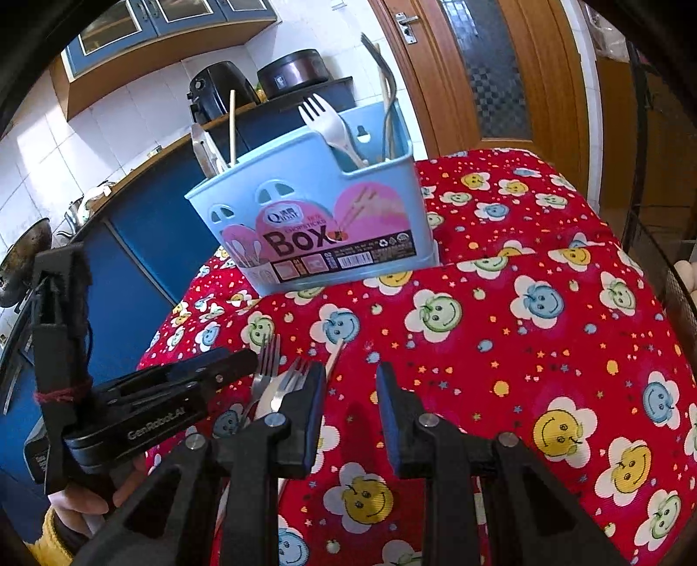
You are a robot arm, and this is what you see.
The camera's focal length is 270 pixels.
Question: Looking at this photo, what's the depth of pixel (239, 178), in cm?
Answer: 16.7 cm

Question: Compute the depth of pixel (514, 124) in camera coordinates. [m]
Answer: 0.853 m

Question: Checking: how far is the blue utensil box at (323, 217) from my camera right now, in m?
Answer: 0.182 m

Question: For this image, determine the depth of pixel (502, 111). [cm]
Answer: 83.7 cm

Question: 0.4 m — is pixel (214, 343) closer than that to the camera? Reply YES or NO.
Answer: YES

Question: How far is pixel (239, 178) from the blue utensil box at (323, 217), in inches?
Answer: 2.7 in

